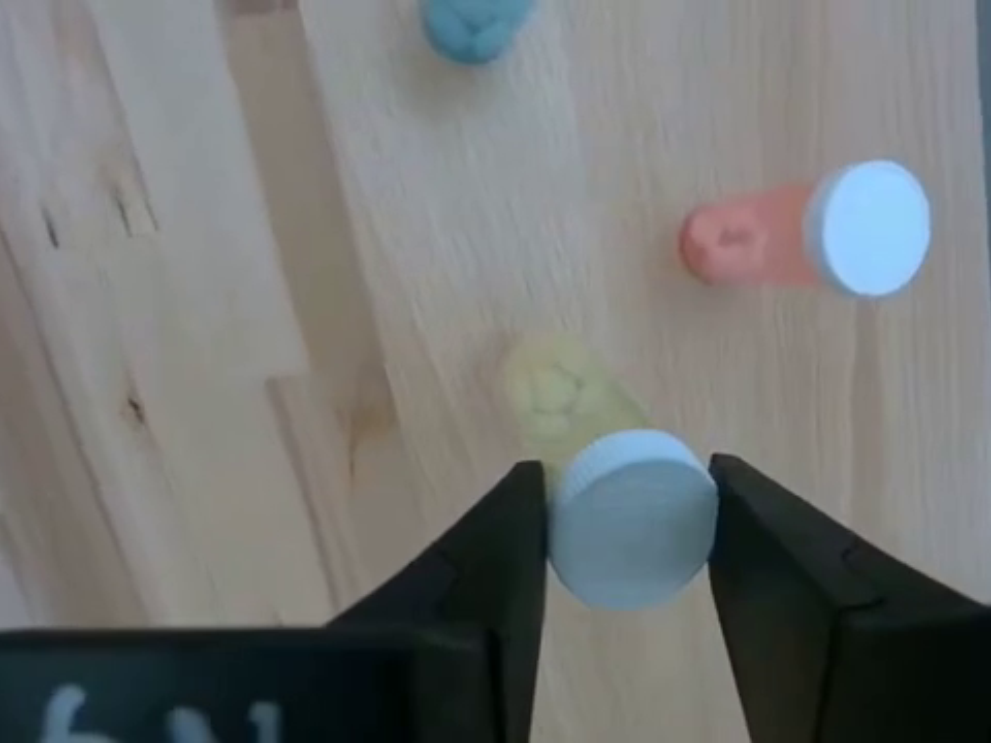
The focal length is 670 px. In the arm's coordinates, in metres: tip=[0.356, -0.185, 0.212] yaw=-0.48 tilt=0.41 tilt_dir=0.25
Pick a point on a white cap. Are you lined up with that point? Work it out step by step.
White cap: at (632, 514)
Going straight down, the gripper lands at: (616, 491)
Gap right in the picture ≈ -0.004 m
Gap up in the picture ≈ 0.000 m
Picture right, in the arm's axes = (cos(yaw), sin(yaw)) = (cos(-0.48), sin(-0.48)) = (0.887, -0.462)
Picture up, in the arm's axes = (-sin(yaw), cos(yaw)) = (0.462, 0.887)
Move = gap right * picture right + gap up * picture up = -0.004 * (0.887, -0.462) + 0.000 * (0.462, 0.887) = (-0.004, 0.002) m
Goal = tip + move = (0.356, -0.185) + (-0.004, 0.002) = (0.352, -0.183) m
Length of the move = sqrt((-0.004)^2 + 0.002^2) = 0.004 m
Lined up (within 0.02 m)? 0.004 < 0.02, so yes
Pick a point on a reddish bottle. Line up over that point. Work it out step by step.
Reddish bottle: at (738, 240)
Going straight down, the gripper lands at: (616, 491)
Gap right in the picture ≈ 0.055 m
Gap up in the picture ≈ 0.048 m
Picture right, in the arm's axes = (cos(yaw), sin(yaw)) = (cos(-0.48), sin(-0.48)) = (0.887, -0.462)
Picture up, in the arm's axes = (-sin(yaw), cos(yaw)) = (0.462, 0.887)
Move = gap right * picture right + gap up * picture up = 0.055 * (0.887, -0.462) + 0.048 * (0.462, 0.887) = (0.071, 0.017) m
Goal = tip + move = (0.356, -0.185) + (0.071, 0.017) = (0.427, -0.168) m
Length of the move = sqrt(0.071^2 + 0.017^2) = 0.073 m
Lined up already (within 0.02 m)? 0.073 >= 0.02, so no
